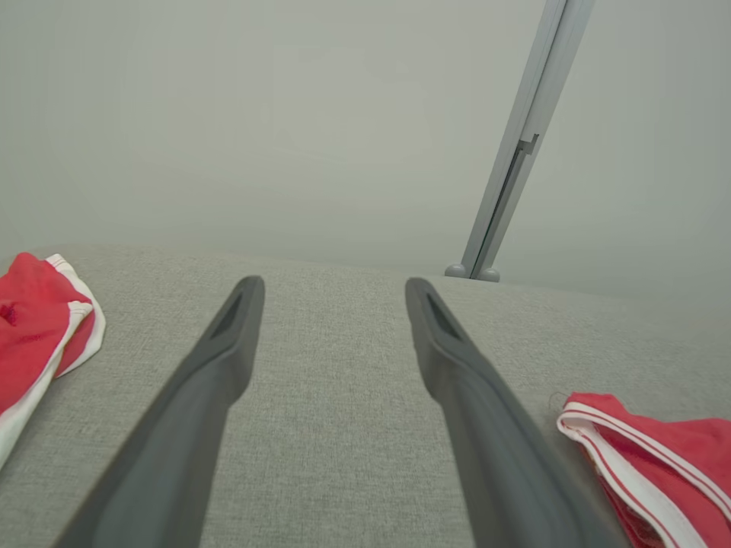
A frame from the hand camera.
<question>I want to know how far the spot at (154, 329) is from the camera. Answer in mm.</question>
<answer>About 276 mm</answer>
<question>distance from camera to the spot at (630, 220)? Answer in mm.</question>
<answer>About 708 mm</answer>
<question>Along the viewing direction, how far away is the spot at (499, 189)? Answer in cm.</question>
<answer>About 67.4 cm</answer>
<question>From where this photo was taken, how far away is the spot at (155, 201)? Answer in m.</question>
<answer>About 0.653 m</answer>
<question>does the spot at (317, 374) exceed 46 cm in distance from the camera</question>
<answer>No</answer>
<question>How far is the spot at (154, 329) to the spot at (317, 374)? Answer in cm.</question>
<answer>About 13.2 cm</answer>
